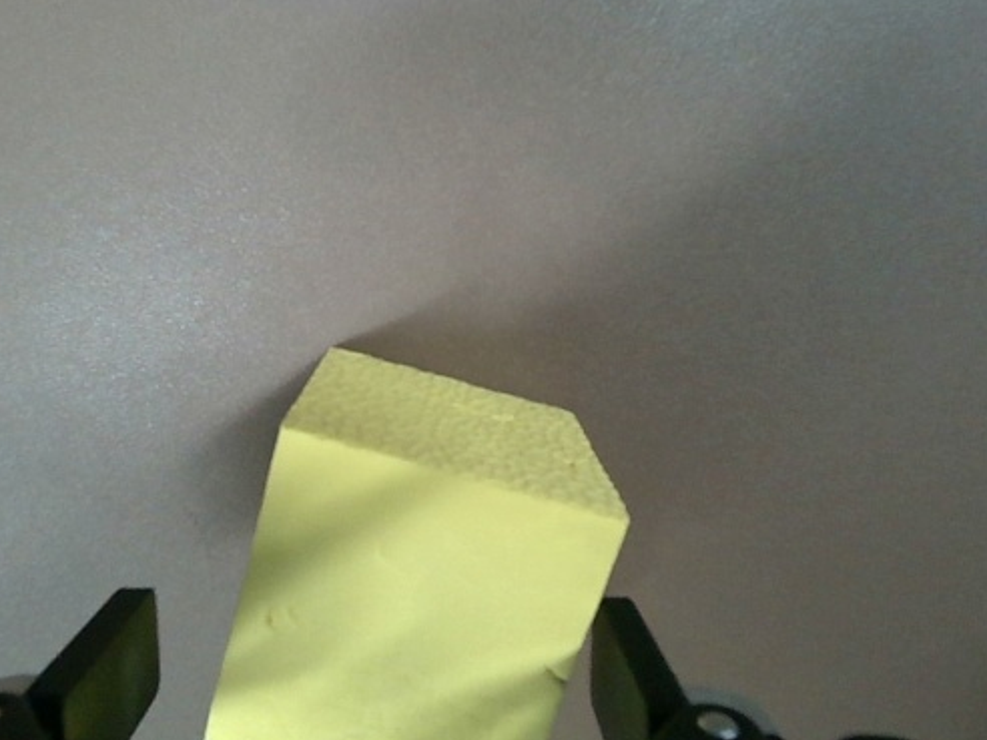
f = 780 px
the yellowish block near column 418, row 626 left/right from fingers	Right by 0.9 centimetres.
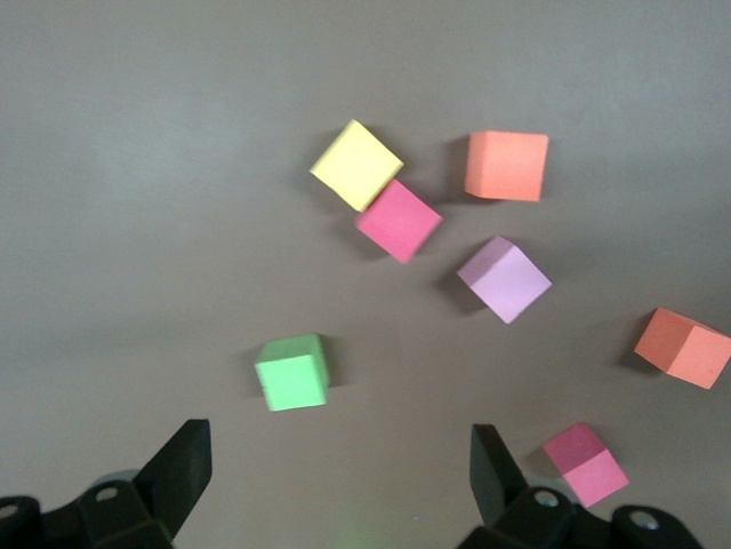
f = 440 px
the green cube left/right from fingers	Left by 6.9 centimetres.
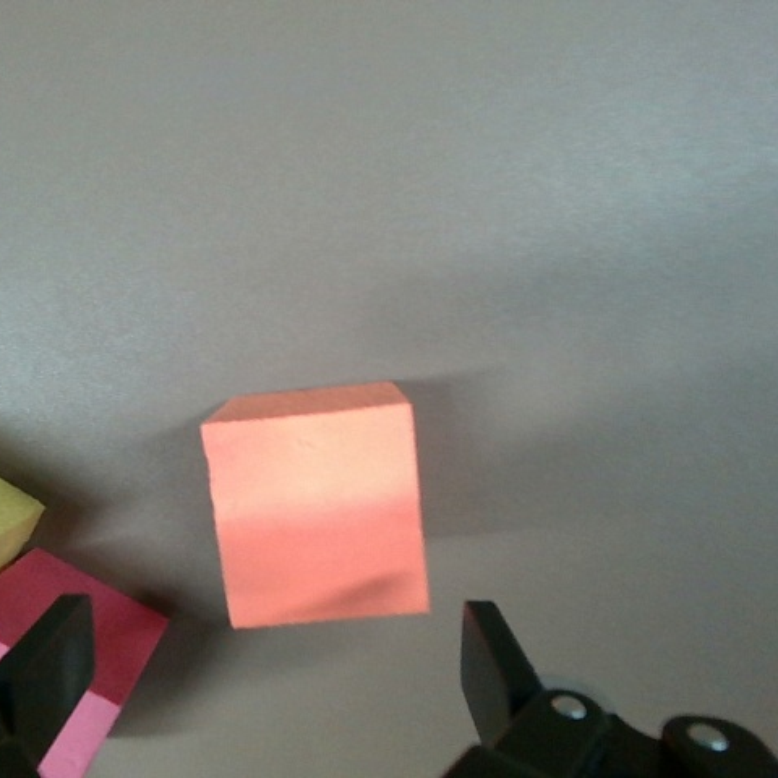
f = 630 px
the orange block near column 313, row 503 left/right from fingers	Right by 0.9 centimetres.
